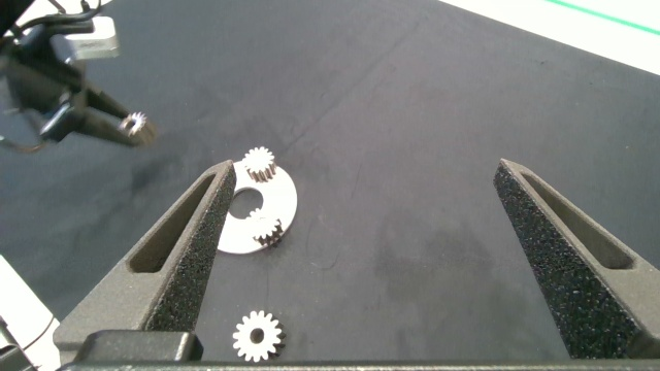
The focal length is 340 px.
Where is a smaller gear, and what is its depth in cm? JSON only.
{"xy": [260, 159], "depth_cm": 43.7}
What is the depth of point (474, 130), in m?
0.496
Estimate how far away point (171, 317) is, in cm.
7.5
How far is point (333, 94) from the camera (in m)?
0.547
